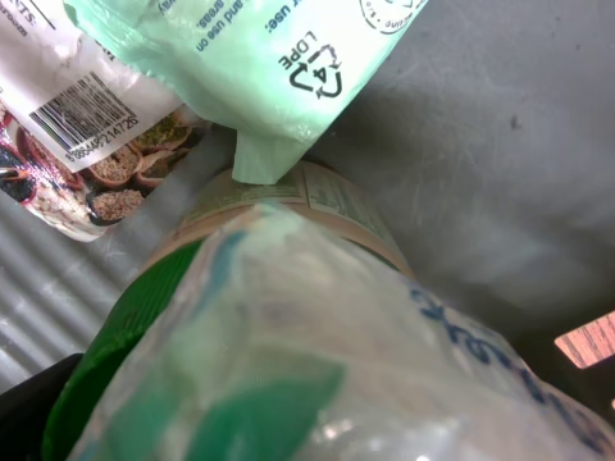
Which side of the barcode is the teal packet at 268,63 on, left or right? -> Right.
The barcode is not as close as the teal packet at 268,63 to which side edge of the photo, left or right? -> Right.
